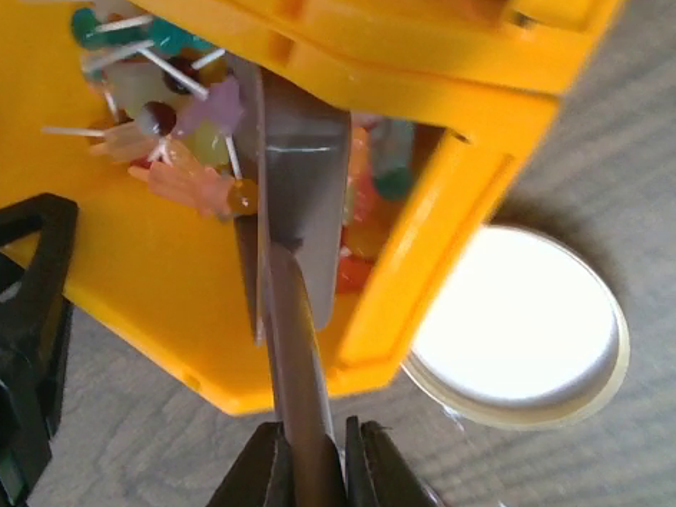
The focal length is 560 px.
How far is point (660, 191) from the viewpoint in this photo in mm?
174

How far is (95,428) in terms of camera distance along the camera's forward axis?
383 mm

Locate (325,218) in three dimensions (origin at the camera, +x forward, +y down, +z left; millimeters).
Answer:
(133, -8, 3)

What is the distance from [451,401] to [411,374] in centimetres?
2.0

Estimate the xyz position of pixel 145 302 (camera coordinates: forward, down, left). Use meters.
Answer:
(0.192, 0.017, 0.067)

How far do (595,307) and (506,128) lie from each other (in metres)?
0.090

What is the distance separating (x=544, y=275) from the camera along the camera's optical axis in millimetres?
198

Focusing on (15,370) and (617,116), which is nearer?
(15,370)

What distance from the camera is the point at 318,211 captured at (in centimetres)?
13.2

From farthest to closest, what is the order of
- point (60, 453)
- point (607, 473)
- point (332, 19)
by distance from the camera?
point (60, 453) → point (607, 473) → point (332, 19)

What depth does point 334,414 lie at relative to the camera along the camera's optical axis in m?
0.276

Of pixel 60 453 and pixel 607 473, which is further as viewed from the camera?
pixel 60 453

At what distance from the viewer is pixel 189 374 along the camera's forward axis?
18.0 centimetres

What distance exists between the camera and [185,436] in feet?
1.112

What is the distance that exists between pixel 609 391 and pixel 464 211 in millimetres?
105

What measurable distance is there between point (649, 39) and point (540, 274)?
7.9 centimetres

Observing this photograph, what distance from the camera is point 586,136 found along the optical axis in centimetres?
17.5

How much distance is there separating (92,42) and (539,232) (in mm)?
173

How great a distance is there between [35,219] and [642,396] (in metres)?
0.228

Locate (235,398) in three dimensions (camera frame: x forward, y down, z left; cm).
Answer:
(17.6, 4.6, 3.3)

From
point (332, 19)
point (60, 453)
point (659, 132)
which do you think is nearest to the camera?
point (332, 19)

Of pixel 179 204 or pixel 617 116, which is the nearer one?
pixel 617 116

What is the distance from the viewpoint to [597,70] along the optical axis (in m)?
0.166
